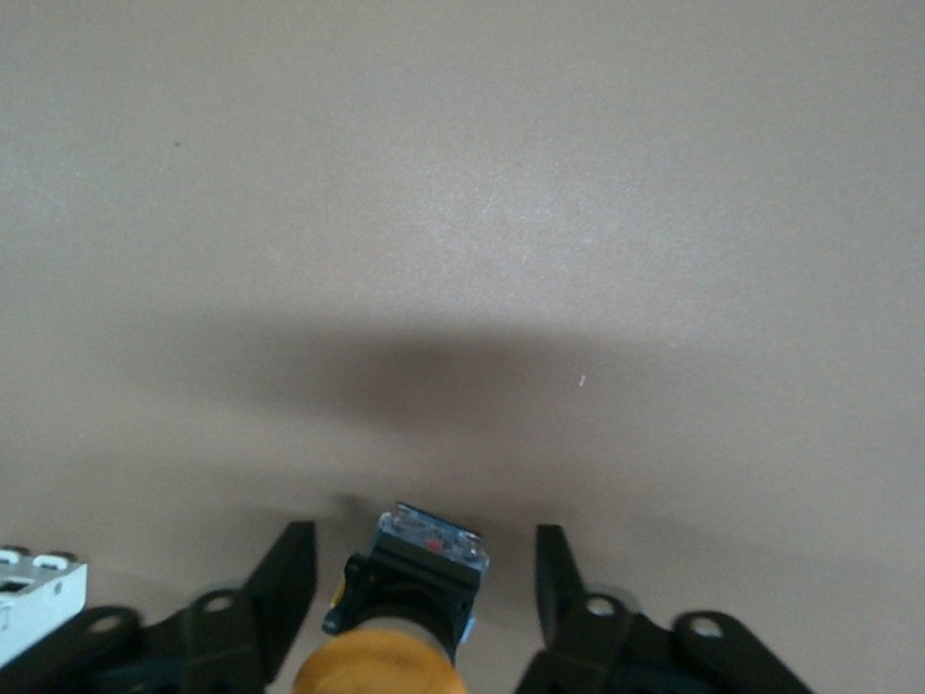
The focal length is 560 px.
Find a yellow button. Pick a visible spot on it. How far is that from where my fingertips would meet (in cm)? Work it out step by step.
Where the fingertips would meet: at (429, 552), depth: about 16.4 cm
Yellow button: at (390, 657), depth: about 11.5 cm
Forward = object depth - fingertip depth = 11.5 - 16.4 = -4.9 cm
Right of the fingertips: about -0.5 cm
Down from the fingertips: about 0.4 cm
Straight-line distance = sqrt(forward^2 + right^2 + down^2) = sqrt((-4.9)^2 + (-0.5)^2 + 0.4^2) = 4.9 cm
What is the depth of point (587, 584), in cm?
18.9
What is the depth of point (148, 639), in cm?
10.9
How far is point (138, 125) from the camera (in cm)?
18.1
